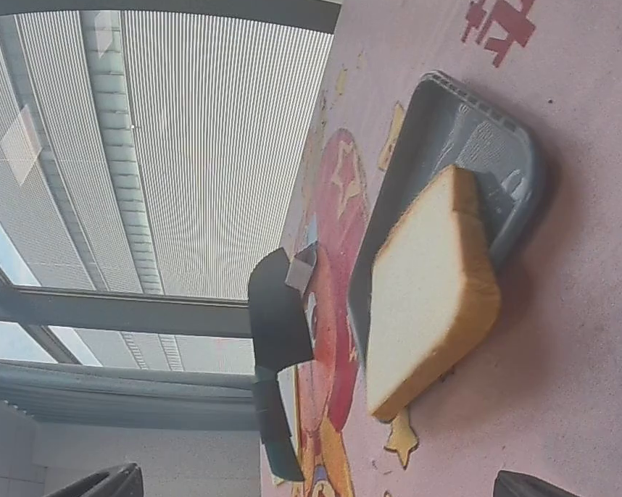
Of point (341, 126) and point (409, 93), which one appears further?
point (341, 126)

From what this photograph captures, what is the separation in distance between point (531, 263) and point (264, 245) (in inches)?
51.85

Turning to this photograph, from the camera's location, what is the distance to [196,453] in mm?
3340

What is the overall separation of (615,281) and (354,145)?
0.902 ft

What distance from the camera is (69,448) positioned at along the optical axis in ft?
10.06

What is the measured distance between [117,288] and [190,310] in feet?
1.19

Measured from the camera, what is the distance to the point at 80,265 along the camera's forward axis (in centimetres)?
143.8

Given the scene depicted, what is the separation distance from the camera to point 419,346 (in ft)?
0.41

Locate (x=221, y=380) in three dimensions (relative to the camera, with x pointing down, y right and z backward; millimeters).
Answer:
(827, -572, -2245)

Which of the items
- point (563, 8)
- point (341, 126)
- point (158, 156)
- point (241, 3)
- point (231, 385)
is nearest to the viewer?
point (563, 8)

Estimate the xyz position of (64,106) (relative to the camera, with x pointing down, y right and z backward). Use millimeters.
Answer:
(-378, -629, -844)

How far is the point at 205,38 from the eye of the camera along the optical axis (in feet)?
2.49

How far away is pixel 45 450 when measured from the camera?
9.785ft

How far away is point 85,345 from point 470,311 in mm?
2661

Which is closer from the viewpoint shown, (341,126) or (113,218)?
(341,126)

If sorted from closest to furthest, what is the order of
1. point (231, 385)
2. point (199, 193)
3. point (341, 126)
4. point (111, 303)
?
point (341, 126) → point (199, 193) → point (111, 303) → point (231, 385)

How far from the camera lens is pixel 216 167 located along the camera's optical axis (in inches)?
42.29

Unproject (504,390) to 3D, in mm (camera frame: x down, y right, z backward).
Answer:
(50, 69, -118)

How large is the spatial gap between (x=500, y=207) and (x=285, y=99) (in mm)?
866

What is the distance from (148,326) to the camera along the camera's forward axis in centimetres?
169.3

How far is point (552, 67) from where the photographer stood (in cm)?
11.1

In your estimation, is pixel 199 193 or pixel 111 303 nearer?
pixel 199 193

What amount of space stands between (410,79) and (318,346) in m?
0.27
